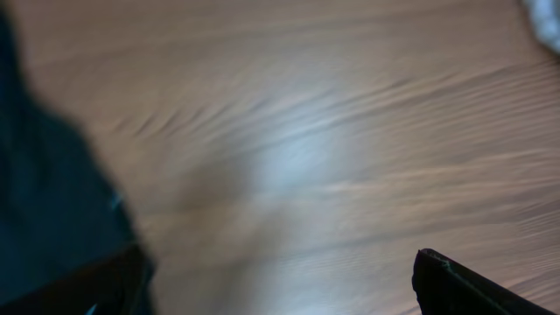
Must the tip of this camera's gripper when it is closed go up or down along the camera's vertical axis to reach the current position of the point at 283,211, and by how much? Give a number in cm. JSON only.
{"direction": "down", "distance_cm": 3.2}

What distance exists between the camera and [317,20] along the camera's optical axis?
0.375 m

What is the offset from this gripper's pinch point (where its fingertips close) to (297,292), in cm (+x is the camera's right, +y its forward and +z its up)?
(2.2, 25.1, -13.0)

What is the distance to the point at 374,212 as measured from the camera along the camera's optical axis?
0.362m

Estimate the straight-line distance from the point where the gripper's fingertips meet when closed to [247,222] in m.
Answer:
0.259

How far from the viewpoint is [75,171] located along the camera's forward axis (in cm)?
31.5

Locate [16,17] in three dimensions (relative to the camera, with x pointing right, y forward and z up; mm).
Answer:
(-320, 341, 170)

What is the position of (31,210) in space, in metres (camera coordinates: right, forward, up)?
(-0.264, 0.297, -0.055)

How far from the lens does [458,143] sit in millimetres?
380

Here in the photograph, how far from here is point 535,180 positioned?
0.386m

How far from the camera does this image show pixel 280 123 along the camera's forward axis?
36.0cm

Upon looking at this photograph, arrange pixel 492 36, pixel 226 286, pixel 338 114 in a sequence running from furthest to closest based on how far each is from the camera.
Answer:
1. pixel 492 36
2. pixel 338 114
3. pixel 226 286

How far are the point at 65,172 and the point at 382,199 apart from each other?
37.5 centimetres

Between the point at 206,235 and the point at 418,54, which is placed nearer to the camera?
the point at 206,235

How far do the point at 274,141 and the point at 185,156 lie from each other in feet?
0.363

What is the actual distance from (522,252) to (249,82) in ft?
1.397

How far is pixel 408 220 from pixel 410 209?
0.049ft

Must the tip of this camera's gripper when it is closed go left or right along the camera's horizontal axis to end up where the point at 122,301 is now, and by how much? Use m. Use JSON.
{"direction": "left", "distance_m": 0.047}

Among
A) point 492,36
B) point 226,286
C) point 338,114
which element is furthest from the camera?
point 492,36

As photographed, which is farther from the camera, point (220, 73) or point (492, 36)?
point (492, 36)

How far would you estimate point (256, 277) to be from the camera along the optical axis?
1.127 feet

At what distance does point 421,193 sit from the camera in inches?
14.56

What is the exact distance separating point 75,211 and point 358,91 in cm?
36.3

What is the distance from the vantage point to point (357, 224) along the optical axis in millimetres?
359

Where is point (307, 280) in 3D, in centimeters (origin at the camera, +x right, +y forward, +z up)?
(3.3, 34.9, -15.0)

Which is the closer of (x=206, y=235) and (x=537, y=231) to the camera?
(x=206, y=235)

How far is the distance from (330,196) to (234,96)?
0.174 metres
